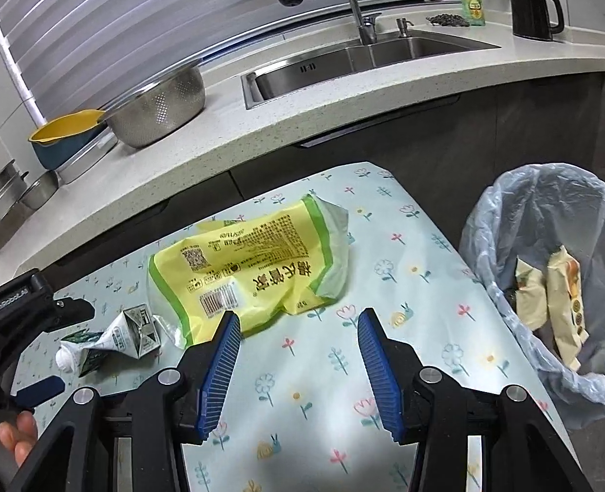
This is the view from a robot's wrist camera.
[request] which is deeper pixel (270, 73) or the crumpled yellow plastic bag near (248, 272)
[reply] Pixel (270, 73) is the more distant one.
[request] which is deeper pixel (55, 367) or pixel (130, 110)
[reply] Pixel (130, 110) is the more distant one.
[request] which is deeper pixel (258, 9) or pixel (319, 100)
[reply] Pixel (258, 9) is the more distant one.
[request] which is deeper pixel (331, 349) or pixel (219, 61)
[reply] Pixel (219, 61) is the more distant one.
